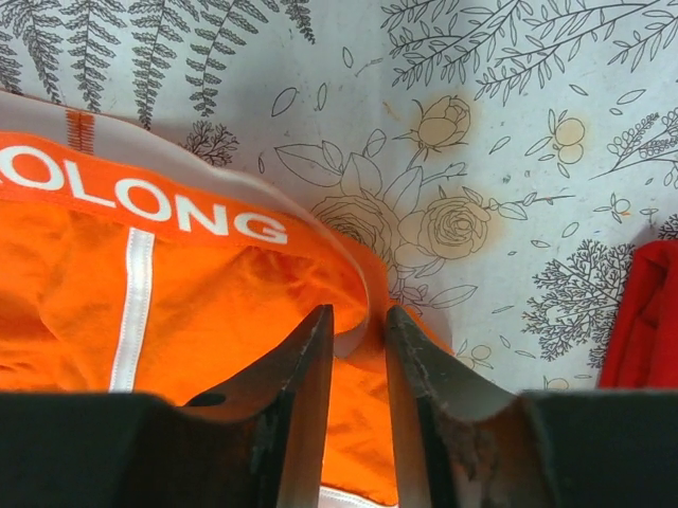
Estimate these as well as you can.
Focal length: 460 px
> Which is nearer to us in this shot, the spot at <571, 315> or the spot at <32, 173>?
The spot at <32, 173>
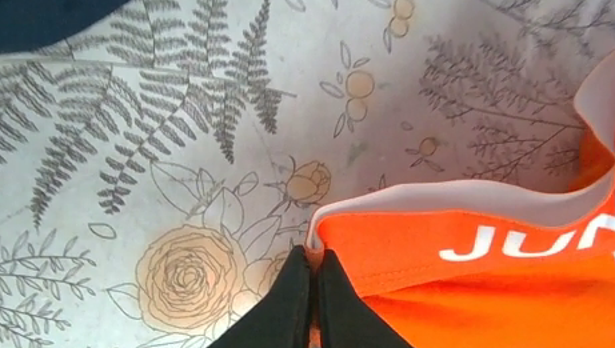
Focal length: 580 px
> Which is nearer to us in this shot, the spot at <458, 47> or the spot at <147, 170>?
The spot at <147, 170>
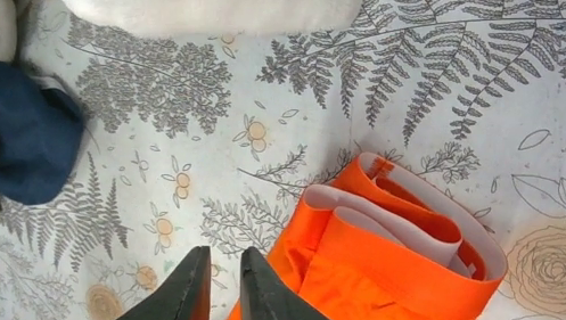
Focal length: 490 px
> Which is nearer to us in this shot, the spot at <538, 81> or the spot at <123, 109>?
The spot at <538, 81>
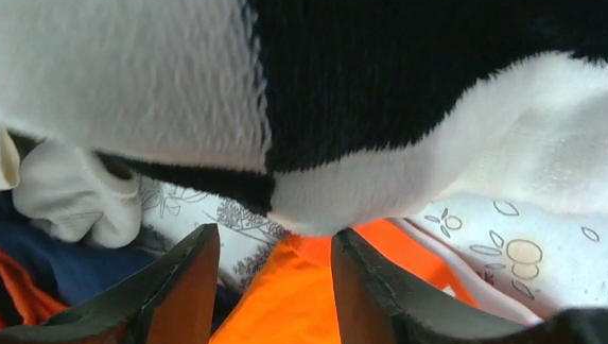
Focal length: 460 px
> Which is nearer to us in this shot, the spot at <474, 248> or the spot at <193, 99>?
The spot at <193, 99>
